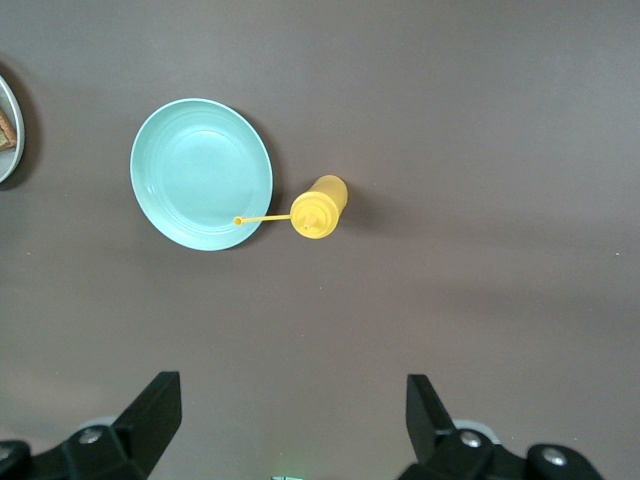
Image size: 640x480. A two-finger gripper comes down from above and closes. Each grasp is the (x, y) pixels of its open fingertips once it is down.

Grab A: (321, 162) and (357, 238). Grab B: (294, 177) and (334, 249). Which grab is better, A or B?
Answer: B

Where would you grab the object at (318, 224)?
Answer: [[295, 179], [328, 249]]

